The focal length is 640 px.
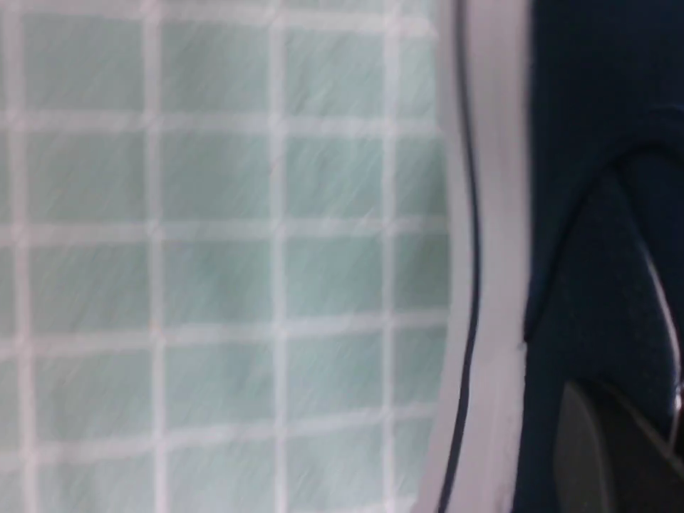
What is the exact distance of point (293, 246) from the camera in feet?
0.889

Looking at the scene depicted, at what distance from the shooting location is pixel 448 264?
287mm

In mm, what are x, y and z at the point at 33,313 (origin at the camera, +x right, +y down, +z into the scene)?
(-117, 22, 250)

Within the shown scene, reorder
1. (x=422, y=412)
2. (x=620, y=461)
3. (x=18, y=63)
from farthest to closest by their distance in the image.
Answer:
(x=422, y=412)
(x=18, y=63)
(x=620, y=461)

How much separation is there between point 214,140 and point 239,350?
8.6cm

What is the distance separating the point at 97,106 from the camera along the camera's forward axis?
251mm

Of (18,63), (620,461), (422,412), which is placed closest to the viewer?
(620,461)

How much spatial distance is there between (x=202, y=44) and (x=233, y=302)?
0.104 meters

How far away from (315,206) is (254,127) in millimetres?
41

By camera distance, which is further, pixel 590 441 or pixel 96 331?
pixel 96 331

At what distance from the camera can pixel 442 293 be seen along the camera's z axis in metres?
0.287

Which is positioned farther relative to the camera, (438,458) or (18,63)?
(438,458)

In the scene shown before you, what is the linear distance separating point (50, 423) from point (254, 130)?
0.457ft

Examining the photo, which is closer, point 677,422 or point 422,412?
point 677,422

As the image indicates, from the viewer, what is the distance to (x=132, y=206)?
256mm

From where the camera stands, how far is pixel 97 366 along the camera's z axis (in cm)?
25.6

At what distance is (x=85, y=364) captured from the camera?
0.838ft

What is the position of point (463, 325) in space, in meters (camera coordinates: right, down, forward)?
(0.055, 0.031, 0.291)

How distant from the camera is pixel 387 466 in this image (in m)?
0.285

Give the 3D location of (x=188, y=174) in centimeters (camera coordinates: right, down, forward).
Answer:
(-6.1, -3.3, 26.0)

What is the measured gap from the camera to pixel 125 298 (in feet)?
0.844

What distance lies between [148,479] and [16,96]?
15.6 centimetres

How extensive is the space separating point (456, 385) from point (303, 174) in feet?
0.385
